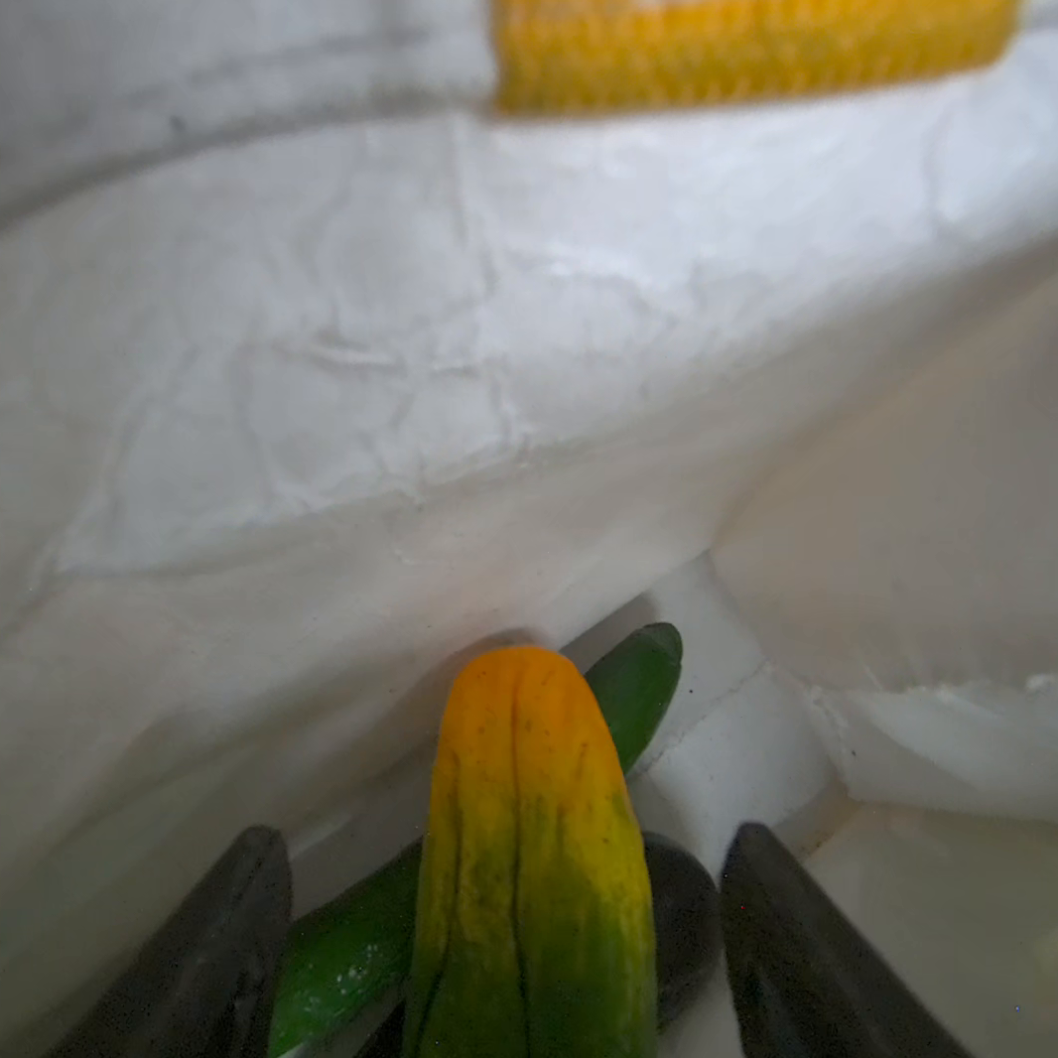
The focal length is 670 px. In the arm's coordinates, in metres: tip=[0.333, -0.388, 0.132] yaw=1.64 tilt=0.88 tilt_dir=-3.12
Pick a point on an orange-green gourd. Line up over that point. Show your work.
Orange-green gourd: pixel (530, 913)
Where the gripper would land: (494, 869)
Gap right in the image ≈ 0.006 m
Gap up in the image ≈ -0.005 m
Image right, in the arm's axes = (cos(yaw), sin(yaw)) = (cos(1.64), sin(1.64)) = (-0.069, 0.998)
Image up, in the arm's axes = (-sin(yaw), cos(yaw)) = (-0.998, -0.069)
Move = gap right × image right + gap up × image up = 0.006 × (-0.069, 0.998) + (-0.005) × (-0.998, -0.069) = (0.005, 0.006) m
Goal = tip + move = (0.333, -0.388) + (0.005, 0.006) = (0.338, -0.382) m
Distance to move = √(0.005² + 0.006²) = 0.008 m
Already lined up (within 0.02 m)? 0.008 < 0.02, so yes
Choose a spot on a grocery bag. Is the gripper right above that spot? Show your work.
Grocery bag: pixel (279, 357)
Where the gripper would land: (494, 869)
Gap right in the image ≈ -0.020 m
Gap up in the image ≈ 0.039 m
Image right, in the arm's axes = (cos(yaw), sin(yaw)) = (cos(1.64), sin(1.64)) = (-0.069, 0.998)
Image up, in the arm's axes = (-sin(yaw), cos(yaw)) = (-0.998, -0.069)
Move = gap right × image right + gap up × image up = -0.020 × (-0.069, 0.998) + 0.039 × (-0.998, -0.069) = (-0.038, -0.023) m
Goal = tip + move = (0.333, -0.388) + (-0.038, -0.023) = (0.295, -0.411) m
Distance to move = √((-0.038)² + (-0.023)²) = 0.044 m
Lined up (within 0.02 m)? 0.044 ≥ 0.02, so no
